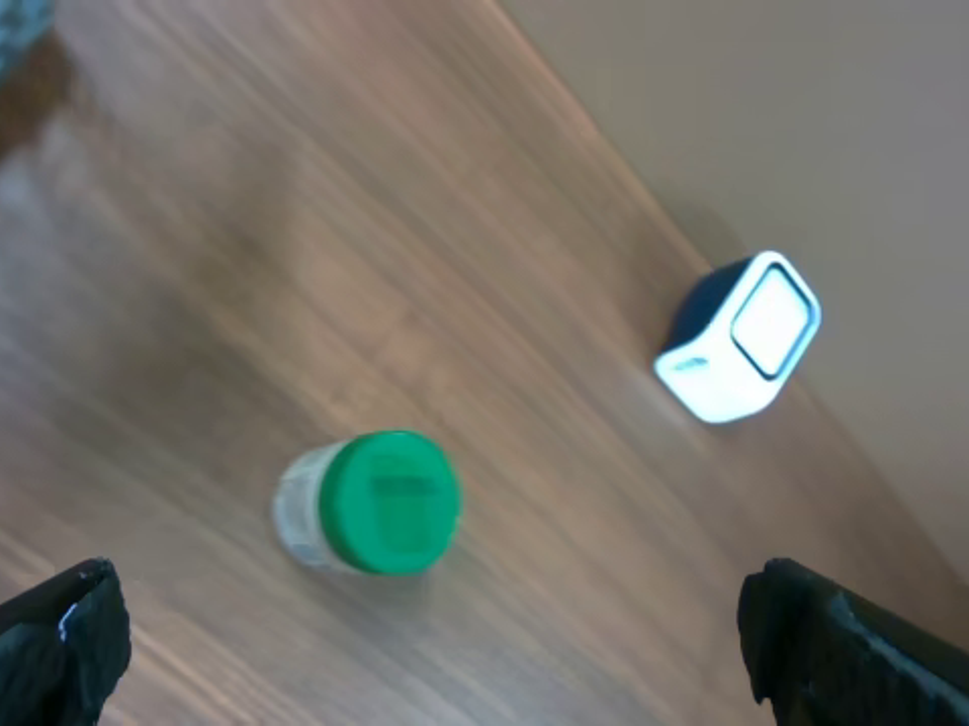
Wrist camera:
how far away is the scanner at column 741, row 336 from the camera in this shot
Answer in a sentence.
I'd say 20.5 inches.
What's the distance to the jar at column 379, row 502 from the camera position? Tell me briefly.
Approximately 11.6 inches.
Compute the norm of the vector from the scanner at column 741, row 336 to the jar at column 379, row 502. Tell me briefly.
About 14.1 inches apart.
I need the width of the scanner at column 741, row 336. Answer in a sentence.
My estimate is 5.5 inches.
